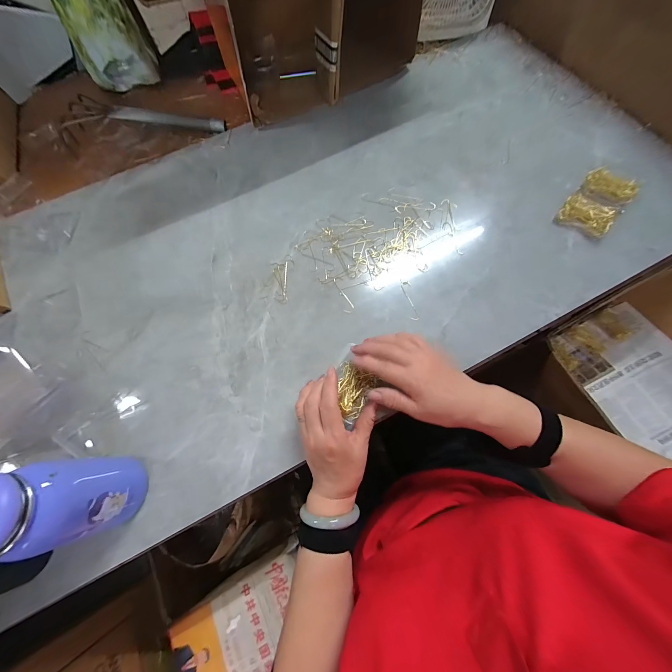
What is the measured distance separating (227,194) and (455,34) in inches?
26.39

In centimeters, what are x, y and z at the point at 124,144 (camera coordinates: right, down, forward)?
(-43.2, -39.0, 57.6)

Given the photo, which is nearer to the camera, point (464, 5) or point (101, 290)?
point (101, 290)

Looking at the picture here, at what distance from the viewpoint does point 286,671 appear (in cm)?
26.3

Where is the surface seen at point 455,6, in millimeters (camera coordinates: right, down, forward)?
(261, -722, 619)

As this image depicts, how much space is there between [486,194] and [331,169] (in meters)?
0.272

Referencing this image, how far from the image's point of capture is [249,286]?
43.2cm

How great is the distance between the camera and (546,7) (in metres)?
0.586

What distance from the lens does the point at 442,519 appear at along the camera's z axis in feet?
1.011

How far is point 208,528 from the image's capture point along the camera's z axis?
0.603m

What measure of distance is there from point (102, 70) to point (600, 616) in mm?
1035

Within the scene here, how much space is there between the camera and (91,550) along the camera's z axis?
0.325 meters

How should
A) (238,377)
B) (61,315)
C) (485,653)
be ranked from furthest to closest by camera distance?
(61,315) > (238,377) > (485,653)

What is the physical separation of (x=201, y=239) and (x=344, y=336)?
29.4 cm

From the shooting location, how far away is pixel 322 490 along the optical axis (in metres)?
0.315

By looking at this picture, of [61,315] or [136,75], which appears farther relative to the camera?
[136,75]

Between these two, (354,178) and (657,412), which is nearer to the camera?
(354,178)

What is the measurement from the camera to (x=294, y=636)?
27.3cm

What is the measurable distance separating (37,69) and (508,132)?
40.68 inches

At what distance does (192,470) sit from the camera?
346mm

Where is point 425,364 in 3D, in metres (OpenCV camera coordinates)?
(0.101, 0.032, 0.321)

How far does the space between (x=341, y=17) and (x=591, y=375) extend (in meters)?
0.848

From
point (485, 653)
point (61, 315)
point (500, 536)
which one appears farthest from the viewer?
point (61, 315)
